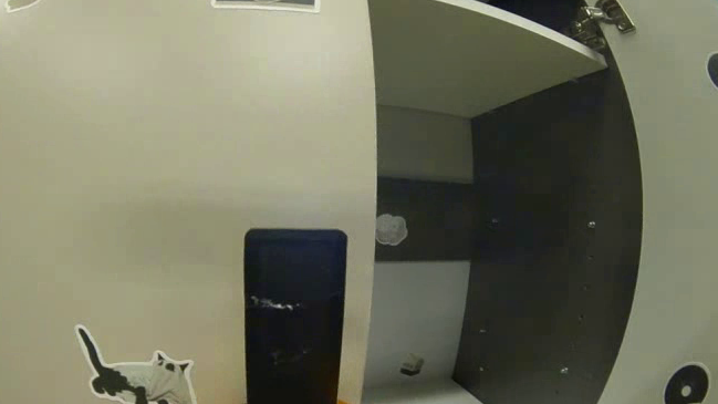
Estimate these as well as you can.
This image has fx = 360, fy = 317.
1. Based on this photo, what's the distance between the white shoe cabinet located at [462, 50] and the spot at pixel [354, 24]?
around 7.4 in
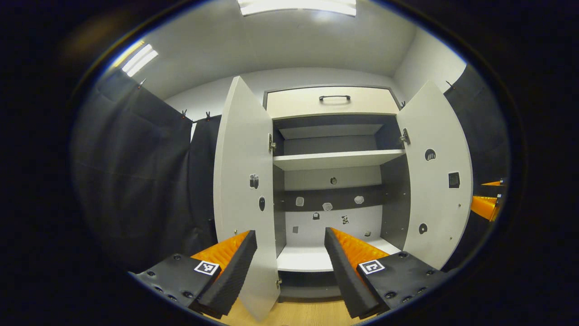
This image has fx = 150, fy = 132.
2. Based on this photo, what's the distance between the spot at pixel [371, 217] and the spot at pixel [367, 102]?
around 10.1 in
